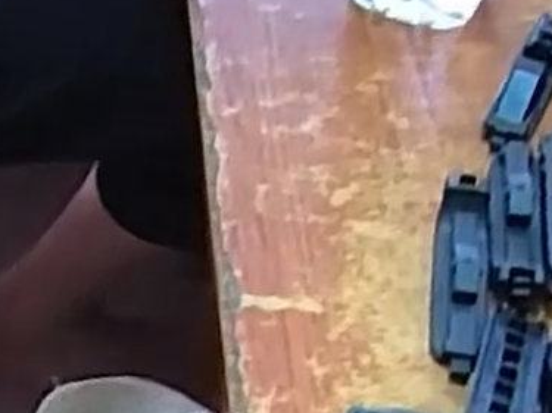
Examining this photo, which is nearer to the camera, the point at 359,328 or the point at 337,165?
the point at 359,328

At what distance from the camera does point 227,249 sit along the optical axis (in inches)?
15.13

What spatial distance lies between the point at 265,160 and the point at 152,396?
0.093 m

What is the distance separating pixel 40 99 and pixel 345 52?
271mm

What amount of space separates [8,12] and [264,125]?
0.320 meters

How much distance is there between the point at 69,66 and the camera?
64.8 cm

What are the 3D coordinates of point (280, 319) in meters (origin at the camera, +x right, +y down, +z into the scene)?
(0.001, 0.037, 0.364)

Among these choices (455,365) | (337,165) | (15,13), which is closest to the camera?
(455,365)

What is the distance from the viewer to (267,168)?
1.328 feet

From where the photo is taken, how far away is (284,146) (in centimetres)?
41.5

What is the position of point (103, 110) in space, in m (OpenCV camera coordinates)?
(-0.105, -0.058, 0.668)

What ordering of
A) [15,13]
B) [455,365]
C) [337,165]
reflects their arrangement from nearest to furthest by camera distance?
[455,365] < [337,165] < [15,13]

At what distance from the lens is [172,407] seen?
0.383 meters

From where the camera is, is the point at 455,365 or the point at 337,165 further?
the point at 337,165

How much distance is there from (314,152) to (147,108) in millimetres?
258

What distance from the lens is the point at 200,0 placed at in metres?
0.470

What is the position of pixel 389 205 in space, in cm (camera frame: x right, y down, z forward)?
(4.1, -0.1, 40.3)

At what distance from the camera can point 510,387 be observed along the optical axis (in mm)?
331

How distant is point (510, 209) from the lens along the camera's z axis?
0.387 meters

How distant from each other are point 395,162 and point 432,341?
0.281ft

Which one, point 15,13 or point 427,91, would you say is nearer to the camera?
point 427,91

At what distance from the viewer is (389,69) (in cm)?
45.0

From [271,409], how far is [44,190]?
1.849 feet
